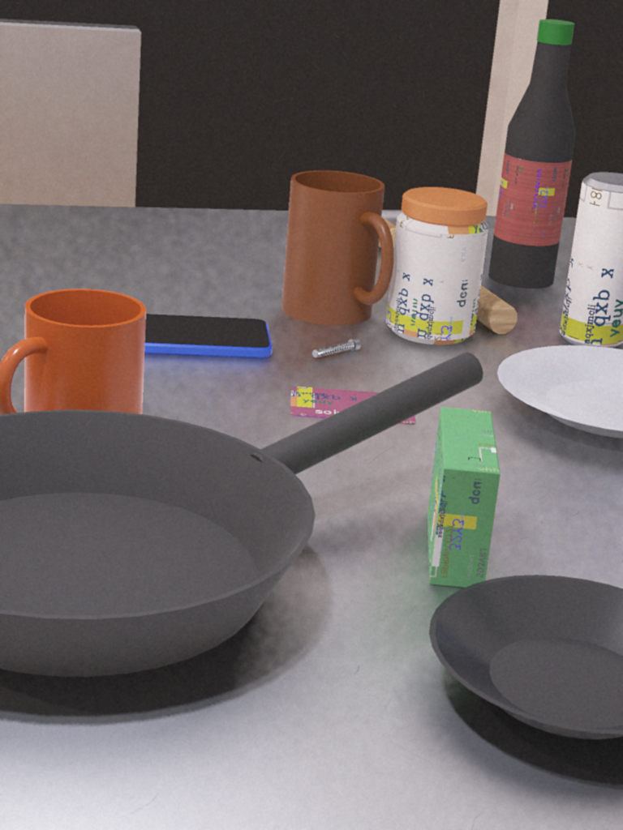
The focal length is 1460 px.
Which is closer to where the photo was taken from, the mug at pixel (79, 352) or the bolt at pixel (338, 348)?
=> The mug.
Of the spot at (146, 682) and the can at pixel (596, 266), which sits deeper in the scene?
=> The can at pixel (596, 266).
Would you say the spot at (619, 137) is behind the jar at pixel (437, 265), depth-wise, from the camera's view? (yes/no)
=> Yes.
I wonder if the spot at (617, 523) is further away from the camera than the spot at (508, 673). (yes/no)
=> Yes.
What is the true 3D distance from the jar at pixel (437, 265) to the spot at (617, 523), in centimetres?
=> 32 cm.
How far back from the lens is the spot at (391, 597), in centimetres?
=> 77 cm.
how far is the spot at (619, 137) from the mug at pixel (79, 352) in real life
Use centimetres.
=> 359 cm.
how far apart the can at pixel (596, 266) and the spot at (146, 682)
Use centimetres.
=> 61 cm.
